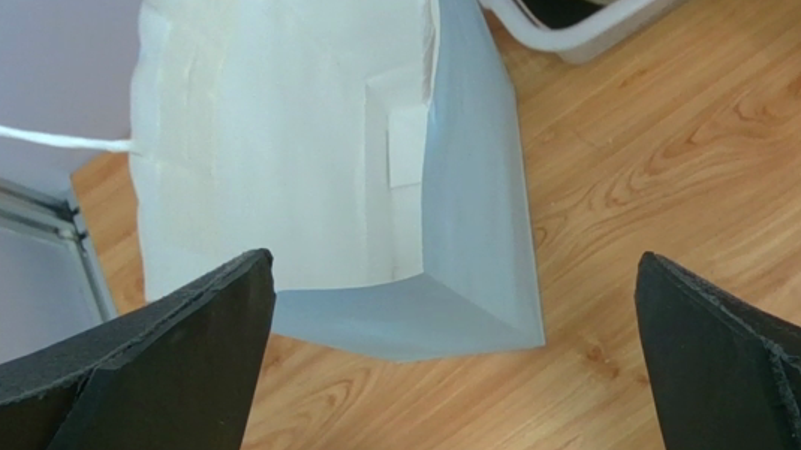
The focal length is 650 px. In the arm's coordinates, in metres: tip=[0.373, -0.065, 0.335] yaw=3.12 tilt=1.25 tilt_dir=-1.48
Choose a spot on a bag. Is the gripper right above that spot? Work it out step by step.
Bag: at (321, 148)
Where the gripper would land: (594, 378)
Error right in the picture ≈ -0.160 m
Error up in the picture ≈ 0.141 m
Picture right, in the arm's axes = (cos(yaw), sin(yaw)) = (cos(3.12), sin(3.12)) = (-1.000, 0.022)
Picture up, in the arm's axes = (-sin(yaw), cos(yaw)) = (-0.022, -1.000)
Move = error right × picture right + error up × picture up = -0.160 × (-1.000, 0.022) + 0.141 × (-0.022, -1.000) = (0.157, -0.145) m
Target = tip + move = (0.373, -0.065) + (0.157, -0.145) = (0.530, -0.210) m
Length of the move = √(0.157² + (-0.145)²) = 0.214 m
Lined up (within 0.02 m)? 0.214 ≥ 0.02, so no
